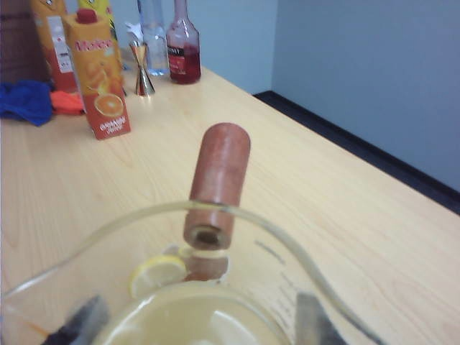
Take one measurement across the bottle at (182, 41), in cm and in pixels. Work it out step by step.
Actual span ≈ 7.9 cm
Endpoints: (167, 42), (198, 41)
Apparent span = √((198 − 167)² + (42 − 41)²) = 31 px
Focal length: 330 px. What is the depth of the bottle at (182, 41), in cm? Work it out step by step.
Distance from the camera = focal length × actual span ÷ apparent span = 330 × 7.9 ÷ 31 = 84.1 cm
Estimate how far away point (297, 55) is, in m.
2.079
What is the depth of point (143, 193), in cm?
54.1
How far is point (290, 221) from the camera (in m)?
0.493
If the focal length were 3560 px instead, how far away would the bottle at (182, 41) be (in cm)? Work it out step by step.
Distance from the camera = focal length × actual span ÷ apparent span = 3560 × 7.9 ÷ 31 = 907.2 cm
